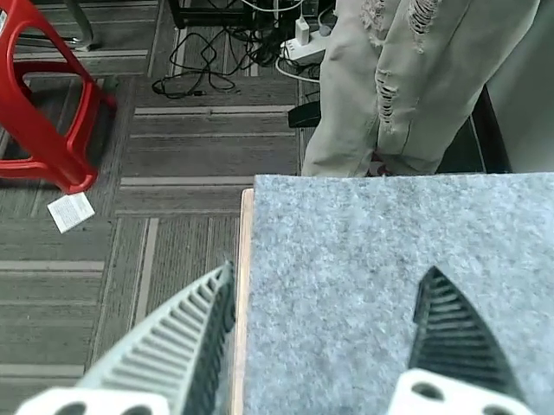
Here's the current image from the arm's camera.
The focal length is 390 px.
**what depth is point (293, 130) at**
119.1 cm.

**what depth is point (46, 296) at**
103.3 cm.

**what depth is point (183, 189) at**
113.2 cm.

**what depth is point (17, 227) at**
109.8 cm.

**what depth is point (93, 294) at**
103.3 cm.

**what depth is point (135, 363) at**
8.4 cm.

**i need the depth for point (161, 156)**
116.9 cm.

